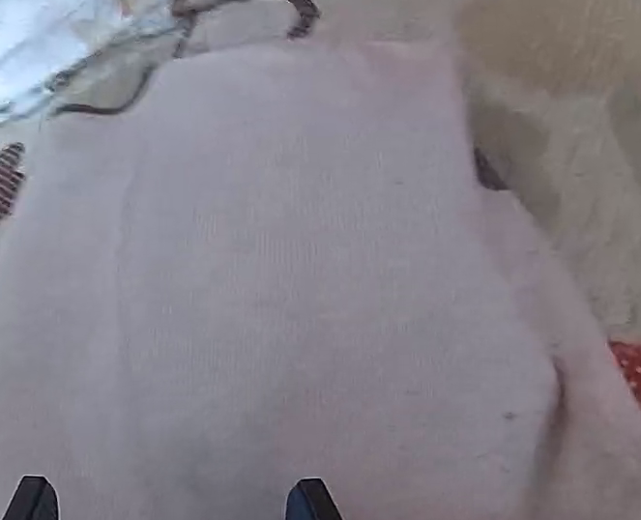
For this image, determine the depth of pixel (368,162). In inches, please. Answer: Roughly 7.4 in.
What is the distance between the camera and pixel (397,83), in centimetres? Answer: I'd say 22.3 cm.
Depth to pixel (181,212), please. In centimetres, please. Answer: That's 20.3 cm.
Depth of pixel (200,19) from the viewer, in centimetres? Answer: Approximately 38.5 cm.
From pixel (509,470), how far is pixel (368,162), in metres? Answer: Just about 0.102 m.
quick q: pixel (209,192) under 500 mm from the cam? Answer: Yes
